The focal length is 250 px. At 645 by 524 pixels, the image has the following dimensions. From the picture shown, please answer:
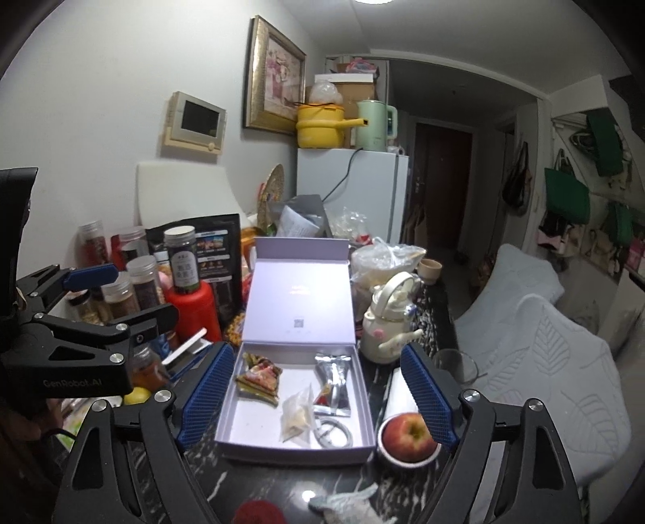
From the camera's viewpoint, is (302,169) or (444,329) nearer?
(444,329)

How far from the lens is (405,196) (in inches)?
39.83

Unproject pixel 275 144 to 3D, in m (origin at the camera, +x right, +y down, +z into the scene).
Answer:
(-0.190, -0.600, 1.019)

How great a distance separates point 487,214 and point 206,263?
3343mm

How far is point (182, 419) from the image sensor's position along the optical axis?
2.63 inches

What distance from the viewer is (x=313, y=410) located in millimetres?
343

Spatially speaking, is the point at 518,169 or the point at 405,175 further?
the point at 518,169

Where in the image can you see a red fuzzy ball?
[258,513]

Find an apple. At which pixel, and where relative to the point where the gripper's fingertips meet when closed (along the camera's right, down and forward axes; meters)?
(409, 437), offset (0.121, 0.177, 0.132)

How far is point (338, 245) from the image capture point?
1.928 feet

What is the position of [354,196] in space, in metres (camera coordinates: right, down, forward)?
(0.169, -0.355, 1.070)

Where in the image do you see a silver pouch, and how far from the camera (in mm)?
[334, 384], 399 mm

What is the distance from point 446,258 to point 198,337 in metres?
3.628

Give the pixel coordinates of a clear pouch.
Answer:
(297, 417)

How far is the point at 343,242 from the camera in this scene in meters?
0.586

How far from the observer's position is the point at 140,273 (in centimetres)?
34.0

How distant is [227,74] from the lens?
589 millimetres

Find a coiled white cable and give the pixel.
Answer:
(334,433)

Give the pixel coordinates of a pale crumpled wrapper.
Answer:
(343, 501)

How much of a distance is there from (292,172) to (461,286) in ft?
7.547

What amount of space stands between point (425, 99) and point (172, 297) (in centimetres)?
308.0

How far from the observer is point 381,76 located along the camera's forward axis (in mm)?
1279

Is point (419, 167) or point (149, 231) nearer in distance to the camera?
point (149, 231)
